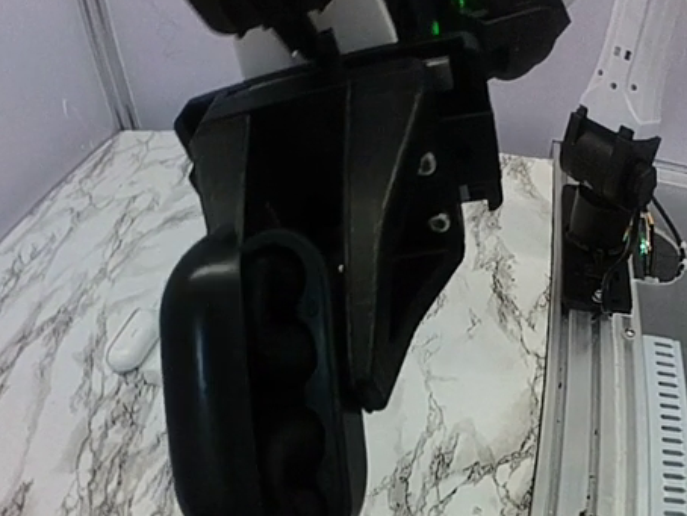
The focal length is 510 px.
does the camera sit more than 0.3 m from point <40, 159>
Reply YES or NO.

YES.

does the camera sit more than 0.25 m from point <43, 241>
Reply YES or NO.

YES.

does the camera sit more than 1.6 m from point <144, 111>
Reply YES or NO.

NO.

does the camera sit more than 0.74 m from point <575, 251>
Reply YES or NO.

NO.

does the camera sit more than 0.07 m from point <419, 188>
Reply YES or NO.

YES.

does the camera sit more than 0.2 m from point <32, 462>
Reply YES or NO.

YES.

